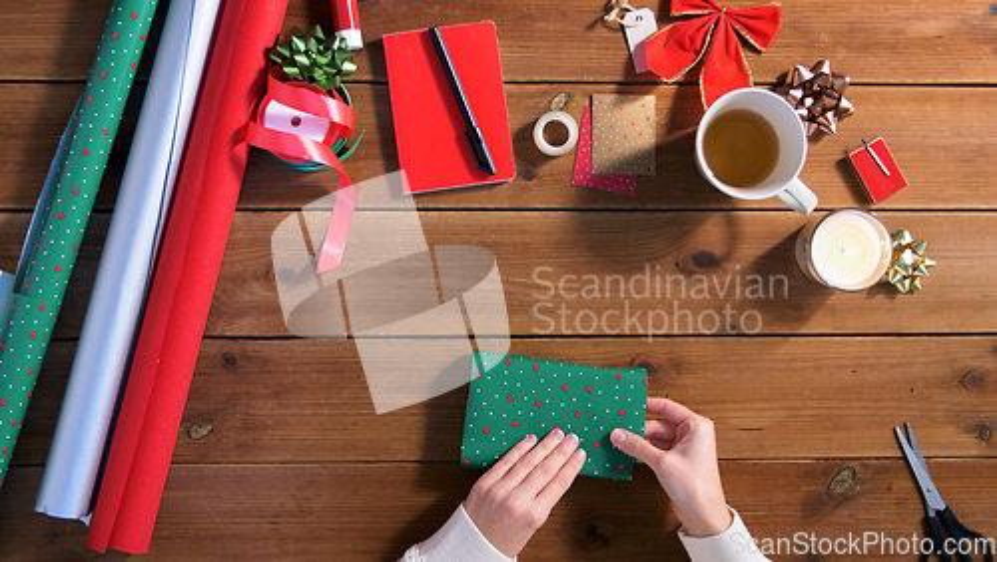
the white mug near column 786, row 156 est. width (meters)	0.085
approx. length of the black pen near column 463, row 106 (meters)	0.133
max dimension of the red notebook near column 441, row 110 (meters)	0.138
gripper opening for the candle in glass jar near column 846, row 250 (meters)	0.077
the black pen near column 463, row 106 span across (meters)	0.010
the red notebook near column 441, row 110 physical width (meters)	0.098
